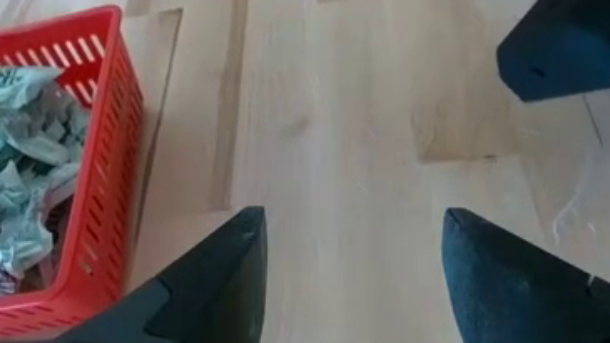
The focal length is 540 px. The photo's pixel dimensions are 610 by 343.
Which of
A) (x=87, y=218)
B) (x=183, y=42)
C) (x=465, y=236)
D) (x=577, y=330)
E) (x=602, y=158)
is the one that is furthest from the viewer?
(x=183, y=42)

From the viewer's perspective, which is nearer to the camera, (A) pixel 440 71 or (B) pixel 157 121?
(A) pixel 440 71

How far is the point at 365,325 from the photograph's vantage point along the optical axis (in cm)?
20.9

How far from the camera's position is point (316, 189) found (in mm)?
246

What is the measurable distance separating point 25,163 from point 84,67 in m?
0.06

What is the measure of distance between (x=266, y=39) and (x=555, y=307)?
0.26m

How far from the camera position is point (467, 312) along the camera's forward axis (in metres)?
0.10

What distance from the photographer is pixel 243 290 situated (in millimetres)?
84

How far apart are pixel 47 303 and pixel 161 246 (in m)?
0.07

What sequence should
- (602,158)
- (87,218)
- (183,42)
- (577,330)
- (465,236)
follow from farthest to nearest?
1. (183,42)
2. (602,158)
3. (87,218)
4. (465,236)
5. (577,330)

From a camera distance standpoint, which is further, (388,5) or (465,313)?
(388,5)

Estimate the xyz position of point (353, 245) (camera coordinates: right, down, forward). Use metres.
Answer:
(0.020, 0.030, 0.227)

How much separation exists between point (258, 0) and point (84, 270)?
20.0cm

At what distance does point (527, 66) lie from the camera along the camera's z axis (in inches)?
7.69

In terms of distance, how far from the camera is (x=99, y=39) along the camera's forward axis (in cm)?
27.0

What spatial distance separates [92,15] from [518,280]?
24.6 centimetres

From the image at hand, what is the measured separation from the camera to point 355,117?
0.865 ft

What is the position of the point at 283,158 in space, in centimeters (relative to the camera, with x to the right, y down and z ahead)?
(-1.0, -0.7, 26.0)

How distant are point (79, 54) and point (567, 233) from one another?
243 mm

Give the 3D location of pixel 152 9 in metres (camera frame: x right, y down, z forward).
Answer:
(-0.099, -0.106, 0.347)

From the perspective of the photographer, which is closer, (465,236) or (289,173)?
(465,236)

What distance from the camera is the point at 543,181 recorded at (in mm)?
225

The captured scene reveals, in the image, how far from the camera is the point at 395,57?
0.918 feet
